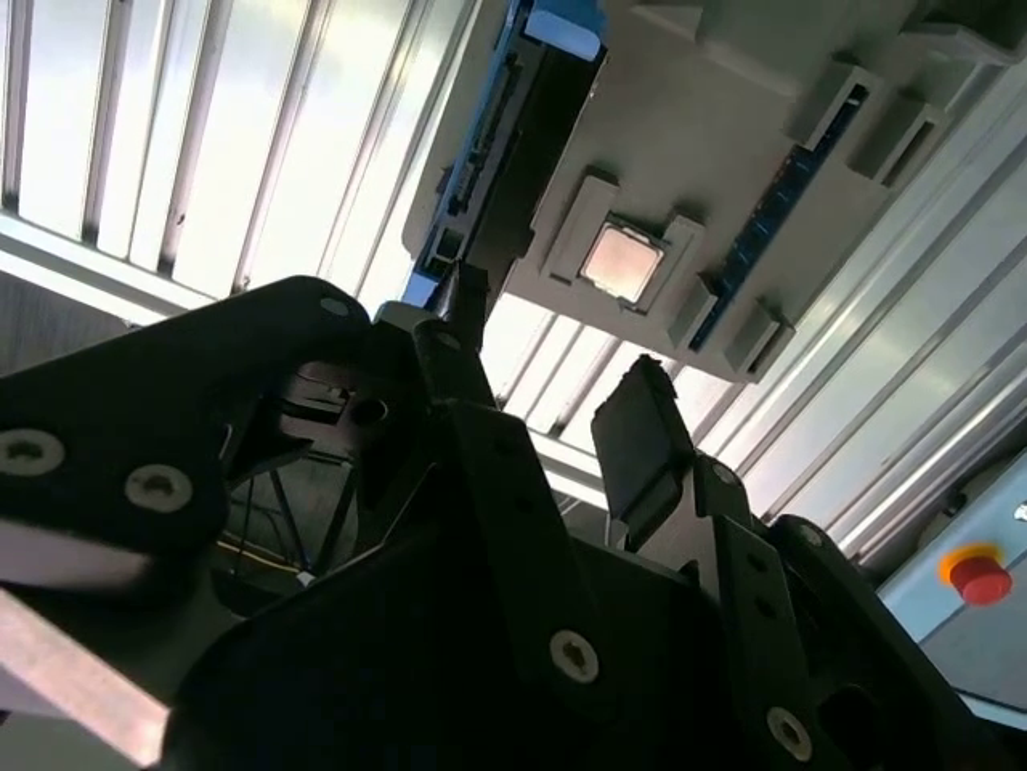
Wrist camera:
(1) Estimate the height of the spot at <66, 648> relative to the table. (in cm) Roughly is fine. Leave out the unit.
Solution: 29
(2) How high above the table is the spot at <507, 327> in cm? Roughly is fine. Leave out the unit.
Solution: 0
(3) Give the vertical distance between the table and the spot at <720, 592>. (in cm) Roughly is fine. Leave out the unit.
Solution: 26
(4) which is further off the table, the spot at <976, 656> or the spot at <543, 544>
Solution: spot at <543, 544>
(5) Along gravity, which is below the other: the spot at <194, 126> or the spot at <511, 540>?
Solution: spot at <194, 126>
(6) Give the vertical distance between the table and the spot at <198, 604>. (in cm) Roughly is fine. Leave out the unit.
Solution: 28
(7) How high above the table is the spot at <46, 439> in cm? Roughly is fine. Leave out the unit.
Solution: 27
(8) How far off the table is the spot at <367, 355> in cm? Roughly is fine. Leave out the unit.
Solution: 23
